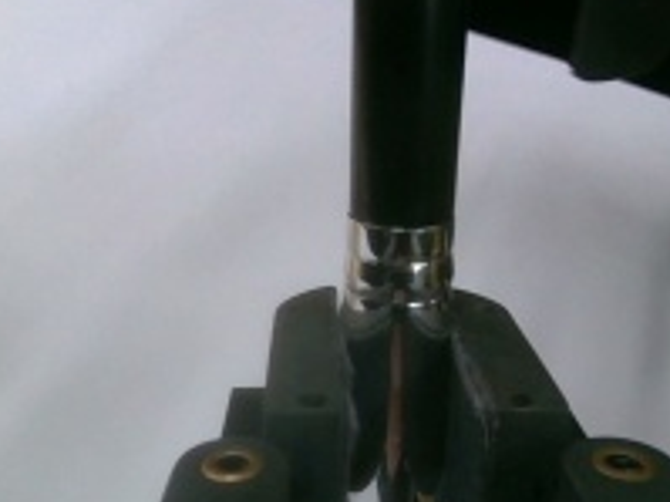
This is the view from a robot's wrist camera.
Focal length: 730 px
Which one is more in the foreground, point x=338, y=15 or point x=661, y=385?
point x=661, y=385

Need to know if point x=580, y=126 is further from the camera than point x=567, y=298. Yes or no?
Yes.

Guess how far point x=641, y=355 is from the lens. (in centimeters) Roughly is fine. Number only.
30

